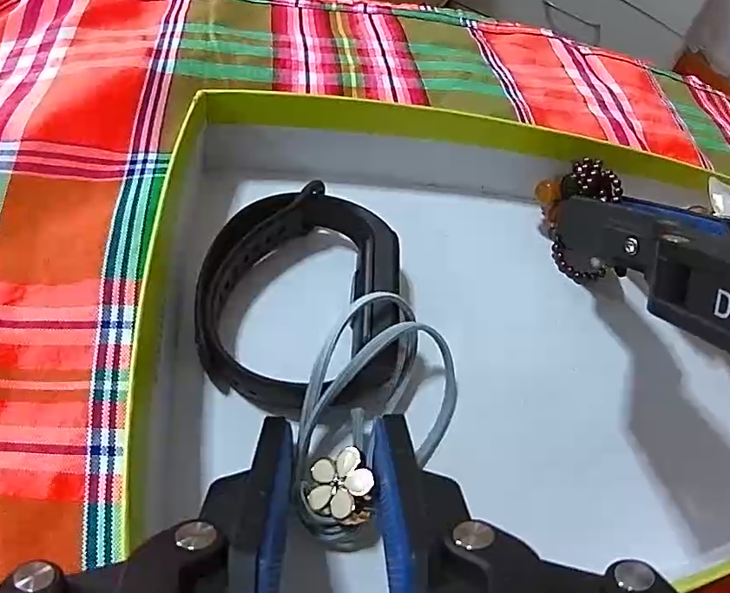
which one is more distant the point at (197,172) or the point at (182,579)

The point at (197,172) is the more distant one.

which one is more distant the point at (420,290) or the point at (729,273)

The point at (420,290) is the more distant one.

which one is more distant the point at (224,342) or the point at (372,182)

The point at (372,182) is the more distant one.

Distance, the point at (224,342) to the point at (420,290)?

Roughly 0.061 meters.

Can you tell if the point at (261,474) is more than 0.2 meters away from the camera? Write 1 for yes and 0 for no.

0

